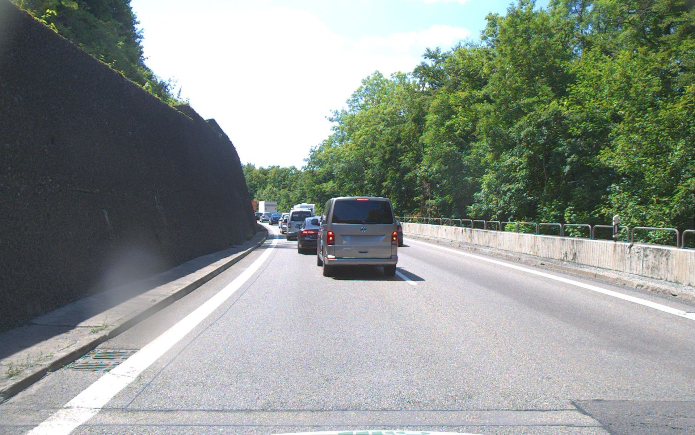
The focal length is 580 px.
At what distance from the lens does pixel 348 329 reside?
309 inches

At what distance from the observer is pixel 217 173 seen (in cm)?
2728

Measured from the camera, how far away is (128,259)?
11506 mm

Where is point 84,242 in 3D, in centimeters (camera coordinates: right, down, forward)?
(-443, 45, 965)

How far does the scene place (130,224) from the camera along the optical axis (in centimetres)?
1227

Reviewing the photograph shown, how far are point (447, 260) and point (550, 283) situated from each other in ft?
21.8

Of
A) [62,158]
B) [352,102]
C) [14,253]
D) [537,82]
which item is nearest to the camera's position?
[14,253]

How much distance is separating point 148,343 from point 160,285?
14.9 ft

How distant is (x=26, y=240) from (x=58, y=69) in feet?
13.9

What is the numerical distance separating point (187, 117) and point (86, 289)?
1455 centimetres

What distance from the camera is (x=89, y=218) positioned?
1016cm

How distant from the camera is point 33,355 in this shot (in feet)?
19.1

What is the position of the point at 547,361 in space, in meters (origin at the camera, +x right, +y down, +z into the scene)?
(2.11, 1.53, 6.37)

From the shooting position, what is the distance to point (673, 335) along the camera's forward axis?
7692 mm

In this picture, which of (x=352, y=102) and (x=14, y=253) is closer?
(x=14, y=253)

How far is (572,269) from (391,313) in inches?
335

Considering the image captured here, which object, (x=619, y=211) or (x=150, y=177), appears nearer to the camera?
(x=150, y=177)

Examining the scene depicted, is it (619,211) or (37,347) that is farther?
(619,211)

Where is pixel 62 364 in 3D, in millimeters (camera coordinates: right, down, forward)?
(-2802, 1375, 5626)

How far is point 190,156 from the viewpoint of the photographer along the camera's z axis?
21.1m

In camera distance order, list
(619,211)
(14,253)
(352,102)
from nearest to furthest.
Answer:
(14,253), (619,211), (352,102)

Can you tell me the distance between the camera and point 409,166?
57.6 meters

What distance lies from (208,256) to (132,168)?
17.9 ft
